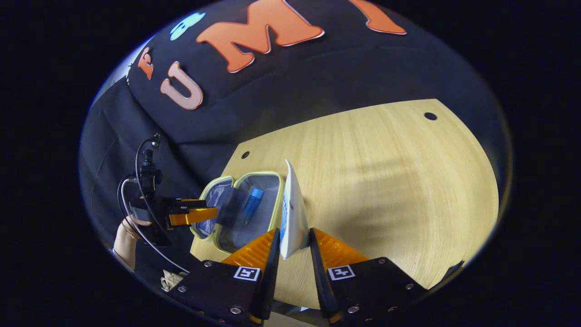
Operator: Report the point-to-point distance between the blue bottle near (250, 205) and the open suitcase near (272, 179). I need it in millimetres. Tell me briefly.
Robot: Looks like 119 mm.
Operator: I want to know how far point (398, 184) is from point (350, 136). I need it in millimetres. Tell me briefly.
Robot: I get 246 mm.
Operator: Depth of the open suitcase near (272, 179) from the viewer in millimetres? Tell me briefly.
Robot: Depth: 441 mm.
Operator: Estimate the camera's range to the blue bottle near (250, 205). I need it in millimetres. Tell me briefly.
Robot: Depth: 440 mm.
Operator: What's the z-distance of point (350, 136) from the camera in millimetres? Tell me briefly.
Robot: Somewhere near 452 mm.
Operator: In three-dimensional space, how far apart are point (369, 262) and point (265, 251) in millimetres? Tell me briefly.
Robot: About 76 mm.
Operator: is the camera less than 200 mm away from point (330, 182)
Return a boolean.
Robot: false
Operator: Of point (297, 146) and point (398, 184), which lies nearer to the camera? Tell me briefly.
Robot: Pretty sure it's point (398, 184).
